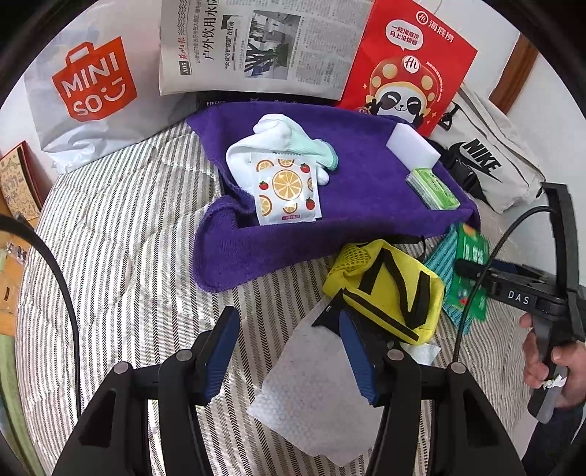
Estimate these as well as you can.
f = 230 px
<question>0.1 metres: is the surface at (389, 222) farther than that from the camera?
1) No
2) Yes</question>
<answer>2</answer>
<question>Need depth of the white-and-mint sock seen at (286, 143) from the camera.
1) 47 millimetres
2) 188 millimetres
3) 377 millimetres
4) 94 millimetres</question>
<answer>2</answer>
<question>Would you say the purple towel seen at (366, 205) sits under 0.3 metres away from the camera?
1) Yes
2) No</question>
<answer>1</answer>
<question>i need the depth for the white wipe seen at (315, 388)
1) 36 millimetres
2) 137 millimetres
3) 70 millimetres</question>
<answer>2</answer>
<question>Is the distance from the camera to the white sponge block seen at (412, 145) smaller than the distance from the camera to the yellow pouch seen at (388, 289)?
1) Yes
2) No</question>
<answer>2</answer>
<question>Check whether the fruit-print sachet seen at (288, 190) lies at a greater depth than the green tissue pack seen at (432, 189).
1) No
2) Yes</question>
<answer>1</answer>
